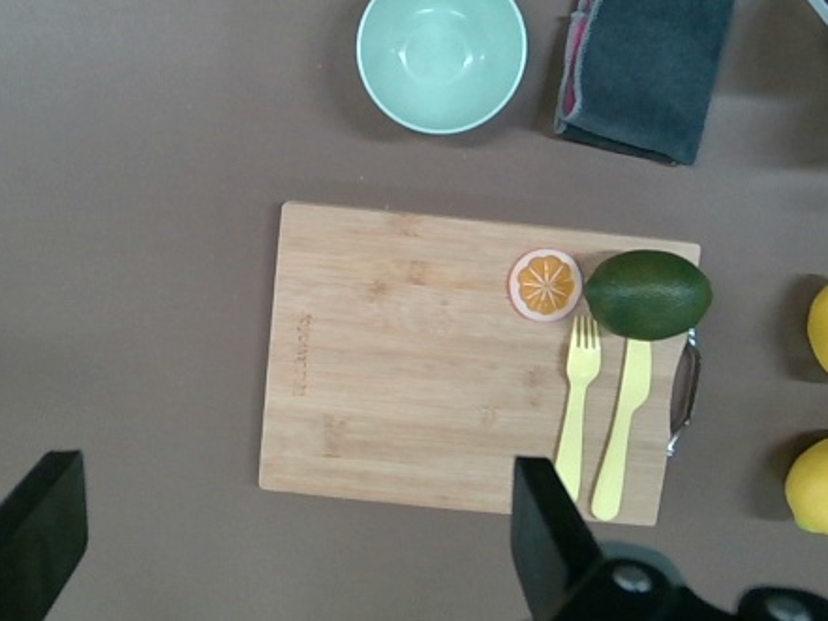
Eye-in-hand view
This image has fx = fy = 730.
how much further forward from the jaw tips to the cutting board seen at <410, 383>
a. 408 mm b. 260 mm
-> a. 408 mm
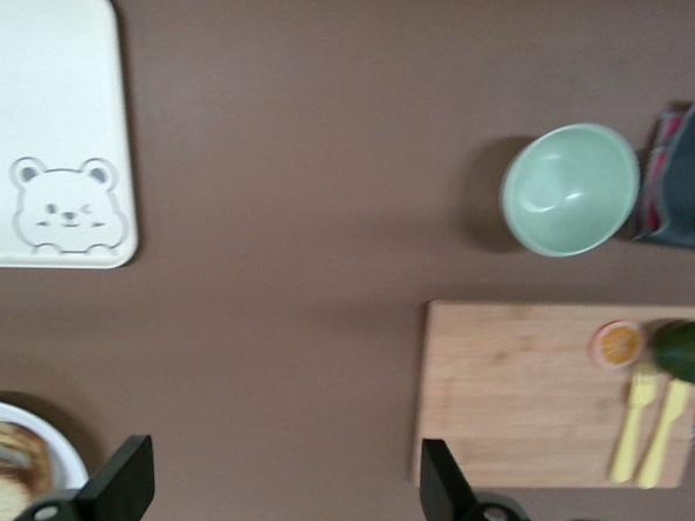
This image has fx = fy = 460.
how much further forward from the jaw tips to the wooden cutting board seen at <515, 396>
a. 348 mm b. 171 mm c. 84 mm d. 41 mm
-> a. 348 mm
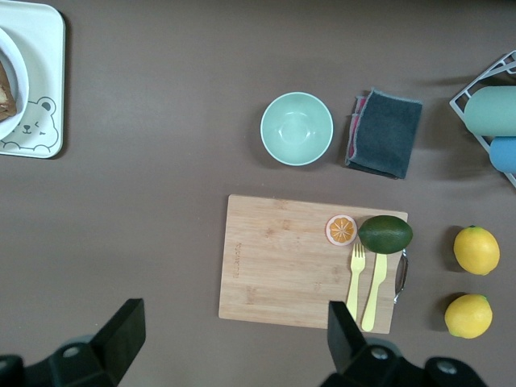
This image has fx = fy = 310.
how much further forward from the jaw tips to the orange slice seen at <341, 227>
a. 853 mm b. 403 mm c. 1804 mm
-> b. 403 mm
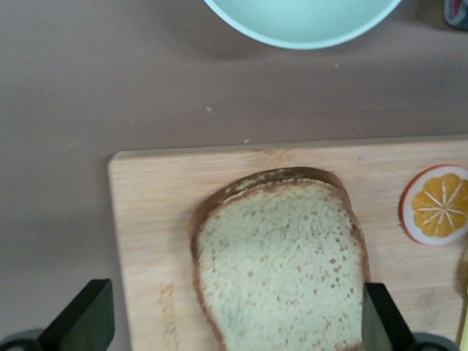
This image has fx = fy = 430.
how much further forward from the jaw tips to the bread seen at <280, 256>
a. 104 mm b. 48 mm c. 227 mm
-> a. 104 mm
